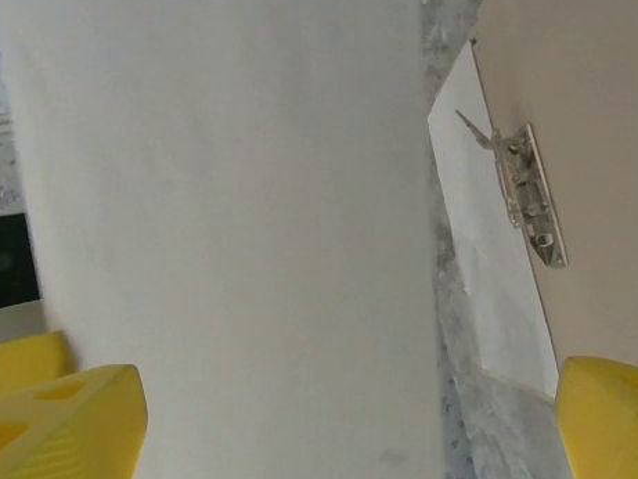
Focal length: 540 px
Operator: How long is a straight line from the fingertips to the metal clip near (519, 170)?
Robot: 338 millimeters.
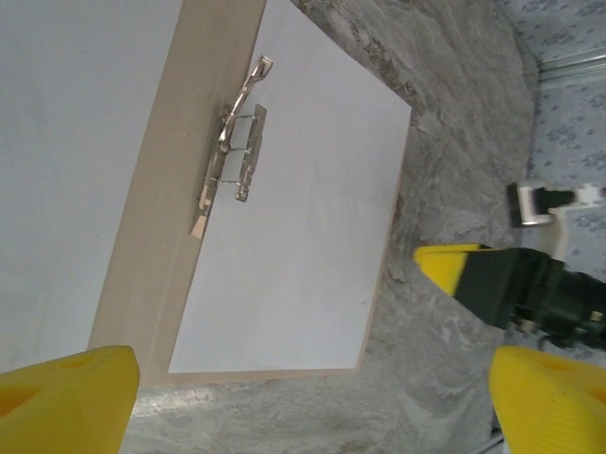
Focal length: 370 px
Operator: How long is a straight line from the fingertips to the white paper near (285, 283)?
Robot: 231 millimeters.
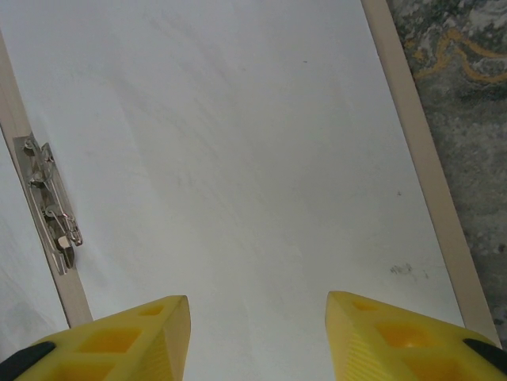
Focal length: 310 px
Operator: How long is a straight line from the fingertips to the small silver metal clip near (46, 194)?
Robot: 197 millimeters.
